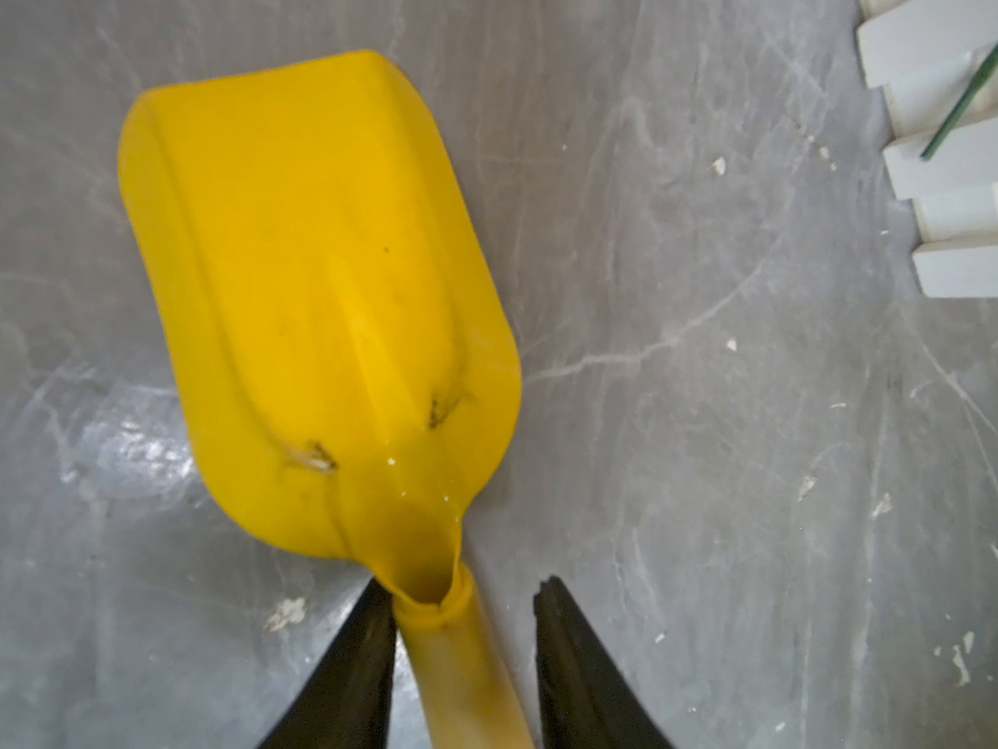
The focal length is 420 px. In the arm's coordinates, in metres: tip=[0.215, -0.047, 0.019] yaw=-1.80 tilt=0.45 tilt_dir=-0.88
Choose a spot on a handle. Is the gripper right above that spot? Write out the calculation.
Handle: at (466, 690)
Spot straight below the gripper: (457, 599)
Error right in the image ≈ -0.002 m
Error up in the image ≈ -0.010 m
Image right, in the arm's axes = (cos(yaw), sin(yaw)) = (cos(-1.80), sin(-1.80)) = (-0.227, -0.974)
Image up, in the arm's axes = (-sin(yaw), cos(yaw)) = (0.974, -0.227)
Move = error right × image right + error up × image up = -0.002 × (-0.227, -0.974) + (-0.010) × (0.974, -0.227) = (-0.009, 0.004) m
Goal = tip + move = (0.215, -0.047) + (-0.009, 0.004) = (0.206, -0.043) m
Length of the move = √((-0.009)² + 0.004²) = 0.010 m
Lined up (within 0.02 m)? 0.010 < 0.02, so yes
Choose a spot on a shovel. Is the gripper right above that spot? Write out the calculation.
Shovel: at (345, 354)
Spot straight below the gripper: (457, 599)
Error right in the image ≈ -0.023 m
Error up in the image ≈ 0.054 m
Image right, in the arm's axes = (cos(yaw), sin(yaw)) = (cos(-1.80), sin(-1.80)) = (-0.227, -0.974)
Image up, in the arm's axes = (-sin(yaw), cos(yaw)) = (0.974, -0.227)
Move = error right × image right + error up × image up = -0.023 × (-0.227, -0.974) + 0.054 × (0.974, -0.227) = (0.058, 0.010) m
Goal = tip + move = (0.215, -0.047) + (0.058, 0.010) = (0.273, -0.037) m
Length of the move = √(0.058² + 0.010²) = 0.059 m
Lined up (within 0.02 m)? 0.059 ≥ 0.02, so no
